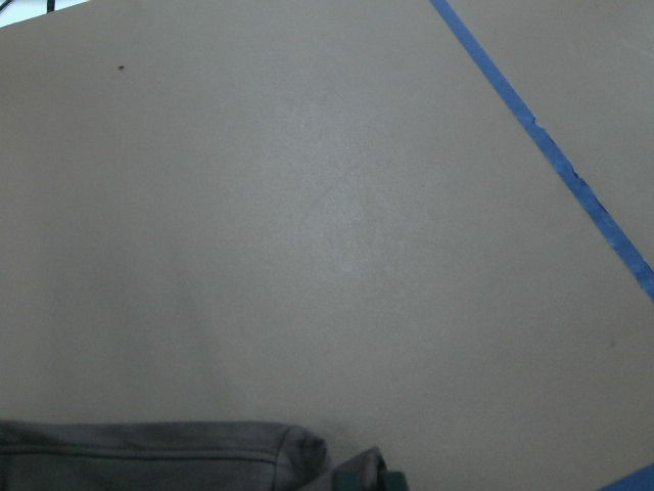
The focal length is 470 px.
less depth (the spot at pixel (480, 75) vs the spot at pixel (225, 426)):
the spot at pixel (225, 426)
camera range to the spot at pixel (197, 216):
25.8 centimetres
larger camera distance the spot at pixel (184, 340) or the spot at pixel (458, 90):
the spot at pixel (458, 90)
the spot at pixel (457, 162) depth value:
26.6 centimetres
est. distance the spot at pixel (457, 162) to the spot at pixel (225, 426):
18.2 centimetres
